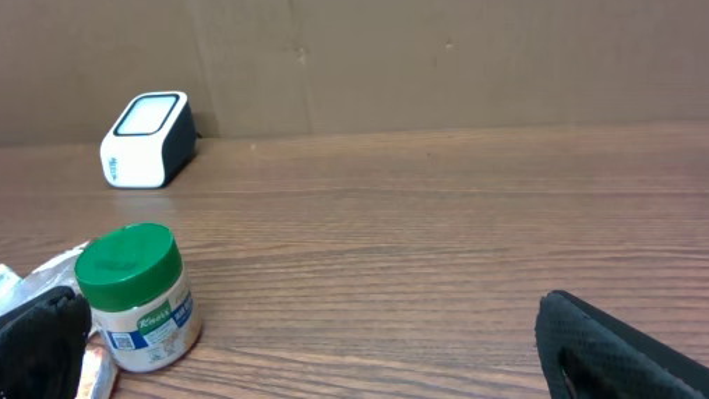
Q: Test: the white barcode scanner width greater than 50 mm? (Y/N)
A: Y
